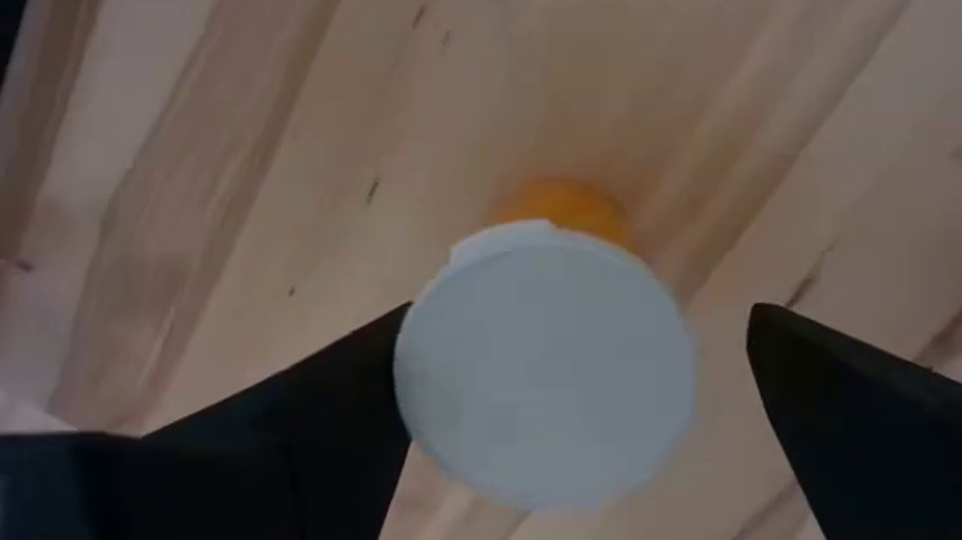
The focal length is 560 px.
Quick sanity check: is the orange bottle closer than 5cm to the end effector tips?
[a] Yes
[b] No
a
